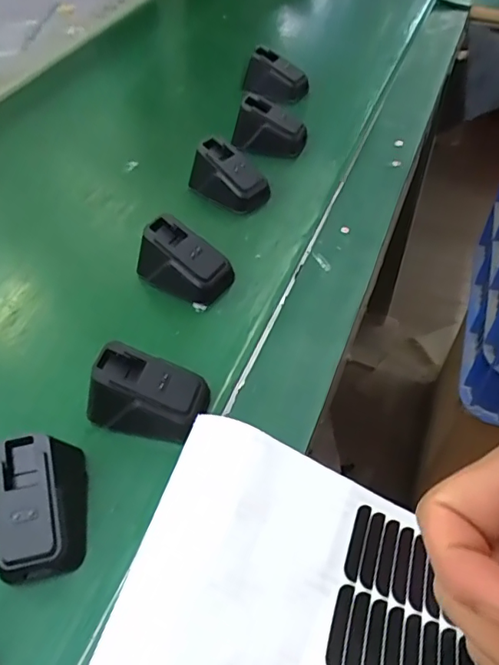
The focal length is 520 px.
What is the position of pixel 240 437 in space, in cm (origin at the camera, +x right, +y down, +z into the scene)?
(-0.4, 5.3, 26.3)

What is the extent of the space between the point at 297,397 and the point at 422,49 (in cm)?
51.0

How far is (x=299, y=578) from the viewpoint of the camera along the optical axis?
0.24m

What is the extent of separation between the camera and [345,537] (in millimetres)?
262

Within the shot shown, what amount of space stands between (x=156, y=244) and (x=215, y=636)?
249 millimetres

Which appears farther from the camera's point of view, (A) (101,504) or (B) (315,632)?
(A) (101,504)

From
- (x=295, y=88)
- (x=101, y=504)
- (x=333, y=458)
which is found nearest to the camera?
(x=101, y=504)

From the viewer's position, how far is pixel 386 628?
0.25 metres

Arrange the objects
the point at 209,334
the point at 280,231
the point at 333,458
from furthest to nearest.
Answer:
the point at 333,458 → the point at 280,231 → the point at 209,334

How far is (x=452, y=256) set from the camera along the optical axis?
4.793 feet

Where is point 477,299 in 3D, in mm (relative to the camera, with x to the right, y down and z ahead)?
(350, -51, 805)

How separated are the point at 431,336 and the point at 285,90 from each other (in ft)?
2.70

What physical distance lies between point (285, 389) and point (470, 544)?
0.592 feet

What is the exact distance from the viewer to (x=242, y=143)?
1.672 feet

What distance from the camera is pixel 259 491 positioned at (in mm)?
256

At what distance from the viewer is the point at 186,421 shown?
299mm

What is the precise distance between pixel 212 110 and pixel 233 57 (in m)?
0.07

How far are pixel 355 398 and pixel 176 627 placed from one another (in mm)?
861

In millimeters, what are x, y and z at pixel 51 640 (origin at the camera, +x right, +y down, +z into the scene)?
(-94, 146, 248)

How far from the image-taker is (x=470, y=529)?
0.16 meters

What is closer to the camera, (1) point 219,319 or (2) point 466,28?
(1) point 219,319

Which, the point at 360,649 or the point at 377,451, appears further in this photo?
the point at 377,451

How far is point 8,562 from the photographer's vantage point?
24.8 centimetres
